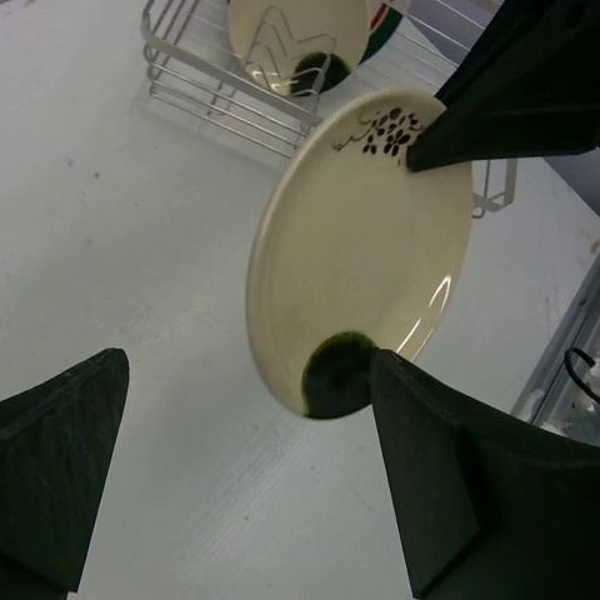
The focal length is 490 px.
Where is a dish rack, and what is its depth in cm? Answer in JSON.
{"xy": [185, 86], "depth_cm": 53.4}
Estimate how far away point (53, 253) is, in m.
0.431
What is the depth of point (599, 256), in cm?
68.7
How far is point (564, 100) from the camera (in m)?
0.198
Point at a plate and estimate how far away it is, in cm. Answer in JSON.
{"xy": [360, 243], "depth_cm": 23.2}
